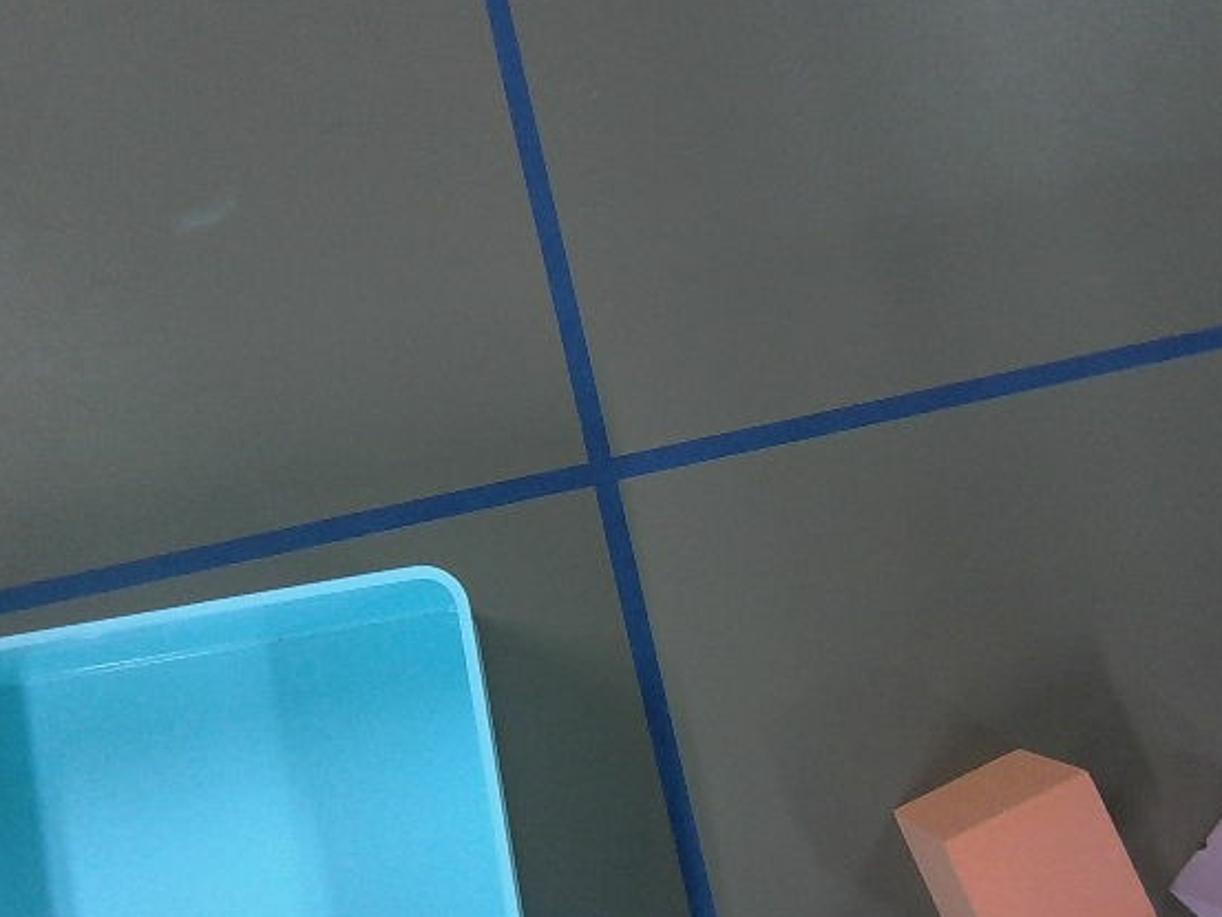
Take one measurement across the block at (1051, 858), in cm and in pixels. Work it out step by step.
Real span: about 7.5 cm
Opposite edges: (942, 914), (1111, 829)
Apparent span = sqrt((1111 - 942)^2 + (914 - 829)^2) = 189 px
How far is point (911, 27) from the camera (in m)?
0.461
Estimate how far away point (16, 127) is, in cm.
43.7
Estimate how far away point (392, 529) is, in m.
0.428
